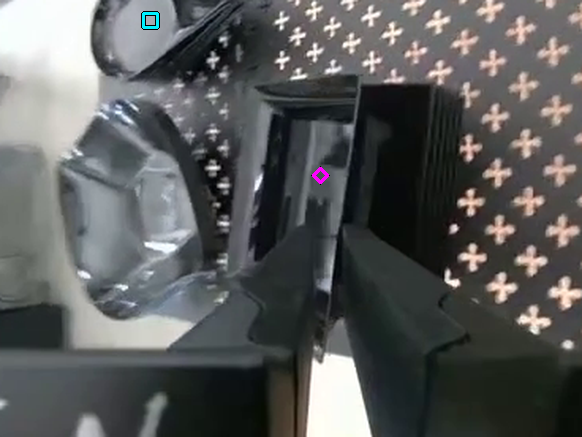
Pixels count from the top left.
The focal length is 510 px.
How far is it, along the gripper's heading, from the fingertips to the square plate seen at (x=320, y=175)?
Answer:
2.1 inches
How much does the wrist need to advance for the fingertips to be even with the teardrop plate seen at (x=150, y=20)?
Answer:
6.1 inches
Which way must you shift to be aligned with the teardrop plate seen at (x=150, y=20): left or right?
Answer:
left
